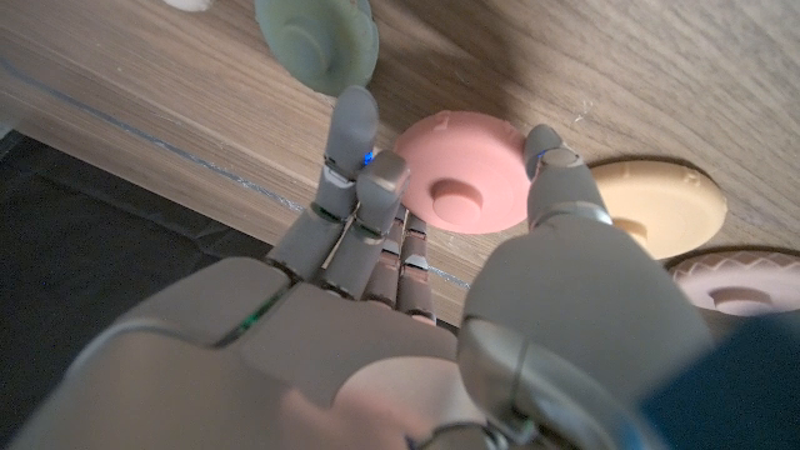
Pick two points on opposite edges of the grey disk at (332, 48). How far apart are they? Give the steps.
Real size ≈ 5.9 cm
Opposite edges: (269, 48), (378, 48)
Apparent size = 378 - 269 = 109 px
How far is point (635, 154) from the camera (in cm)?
15.5
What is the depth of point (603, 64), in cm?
12.5
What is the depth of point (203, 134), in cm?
29.0
